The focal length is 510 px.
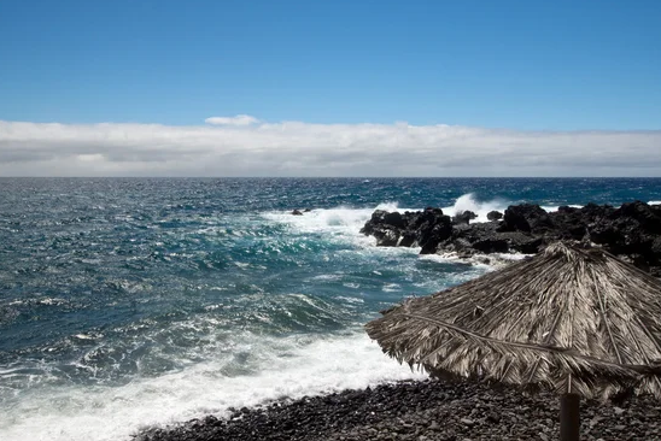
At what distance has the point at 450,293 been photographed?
17.6 feet

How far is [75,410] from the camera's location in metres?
9.05

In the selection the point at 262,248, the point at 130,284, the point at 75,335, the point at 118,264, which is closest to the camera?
the point at 75,335

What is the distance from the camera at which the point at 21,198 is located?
78882 mm

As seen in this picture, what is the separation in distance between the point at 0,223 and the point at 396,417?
43.5 m

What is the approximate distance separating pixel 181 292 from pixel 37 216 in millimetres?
37902

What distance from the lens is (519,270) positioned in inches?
194

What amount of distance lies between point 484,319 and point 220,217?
4508cm

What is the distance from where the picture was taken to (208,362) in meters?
11.3

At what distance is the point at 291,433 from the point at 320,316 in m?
6.97

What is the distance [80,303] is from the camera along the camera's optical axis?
16.9m

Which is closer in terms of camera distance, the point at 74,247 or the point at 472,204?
the point at 74,247

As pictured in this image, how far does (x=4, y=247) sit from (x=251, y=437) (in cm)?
2704

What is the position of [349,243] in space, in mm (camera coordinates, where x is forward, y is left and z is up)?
(31186, -1149, -1451)

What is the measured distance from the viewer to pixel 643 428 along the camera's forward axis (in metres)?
7.21

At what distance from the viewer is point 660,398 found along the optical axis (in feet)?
12.1

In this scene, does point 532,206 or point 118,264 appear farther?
point 532,206

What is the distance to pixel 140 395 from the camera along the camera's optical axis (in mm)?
9596

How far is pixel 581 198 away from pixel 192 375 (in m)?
70.2

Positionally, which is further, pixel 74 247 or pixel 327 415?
pixel 74 247

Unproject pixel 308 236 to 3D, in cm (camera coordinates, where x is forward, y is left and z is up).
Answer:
(3438, 152, -111)

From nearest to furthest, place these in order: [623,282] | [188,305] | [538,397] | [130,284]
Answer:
1. [623,282]
2. [538,397]
3. [188,305]
4. [130,284]

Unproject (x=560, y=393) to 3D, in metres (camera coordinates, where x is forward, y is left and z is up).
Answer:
(3.82, -1.72, -1.30)
